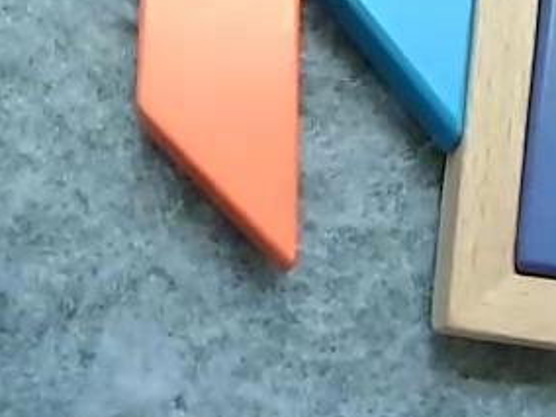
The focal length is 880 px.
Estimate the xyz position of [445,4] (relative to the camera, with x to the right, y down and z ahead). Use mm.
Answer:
(26, -32, 145)

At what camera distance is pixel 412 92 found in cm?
14.3

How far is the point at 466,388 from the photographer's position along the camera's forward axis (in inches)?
5.50

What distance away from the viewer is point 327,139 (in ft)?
0.48

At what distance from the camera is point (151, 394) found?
13.4 centimetres

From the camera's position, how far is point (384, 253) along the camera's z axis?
14.4cm

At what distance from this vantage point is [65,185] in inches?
5.52

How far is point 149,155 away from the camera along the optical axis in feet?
0.47

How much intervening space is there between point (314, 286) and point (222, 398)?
2.3 centimetres

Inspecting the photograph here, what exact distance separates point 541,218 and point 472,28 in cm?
3.2

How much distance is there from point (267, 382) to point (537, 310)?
42mm

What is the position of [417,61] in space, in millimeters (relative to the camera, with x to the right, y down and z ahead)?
(22, -23, 142)

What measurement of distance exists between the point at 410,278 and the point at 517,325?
0.02 meters

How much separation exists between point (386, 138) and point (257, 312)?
3.6cm

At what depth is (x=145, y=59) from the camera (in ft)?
0.45

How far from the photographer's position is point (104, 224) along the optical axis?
5.49 inches

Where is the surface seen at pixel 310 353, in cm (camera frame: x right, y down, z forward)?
(0.5, 2.3, 13.8)

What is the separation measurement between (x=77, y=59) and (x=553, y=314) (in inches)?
3.34
